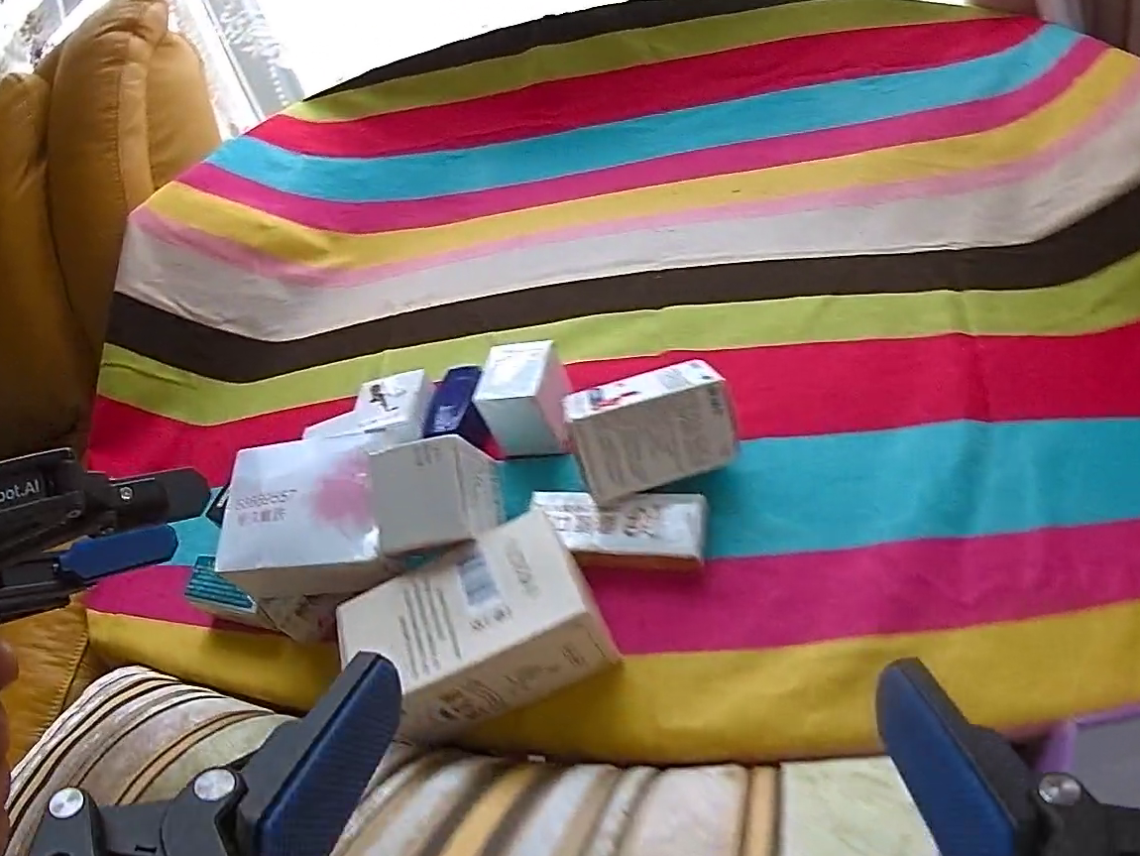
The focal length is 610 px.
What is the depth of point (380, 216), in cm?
50.6
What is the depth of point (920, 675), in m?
0.099
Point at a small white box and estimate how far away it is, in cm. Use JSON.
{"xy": [495, 626], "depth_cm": 20.3}
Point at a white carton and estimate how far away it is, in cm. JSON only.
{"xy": [522, 388], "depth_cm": 27.8}
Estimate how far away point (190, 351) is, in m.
0.408
